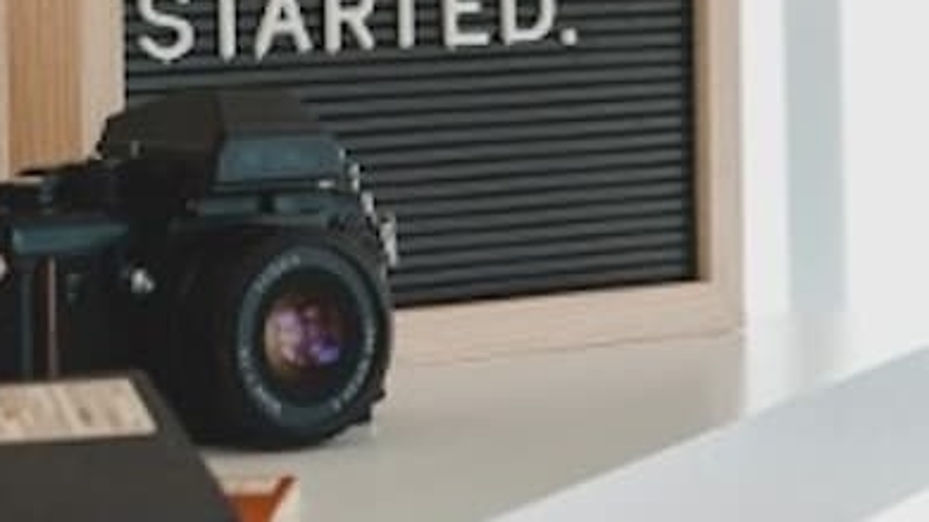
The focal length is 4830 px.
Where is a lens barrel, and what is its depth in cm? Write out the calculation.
Location: (284, 339)
Edge pixels: (208, 439), (356, 246)
Apparent span = sqrt((356 - 208)^2 + (439 - 246)^2) = 243 px
Actual span: about 7.2 cm
Distance from the camera = focal length * actual span / apparent span = 4830 * 7.2 / 243 = 143.1 cm
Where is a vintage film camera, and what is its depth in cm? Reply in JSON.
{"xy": [186, 268], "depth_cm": 144.3}
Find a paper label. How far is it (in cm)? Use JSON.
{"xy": [29, 413], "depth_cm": 124.5}
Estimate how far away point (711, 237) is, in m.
1.698
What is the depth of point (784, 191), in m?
1.857
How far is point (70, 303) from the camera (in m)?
1.446
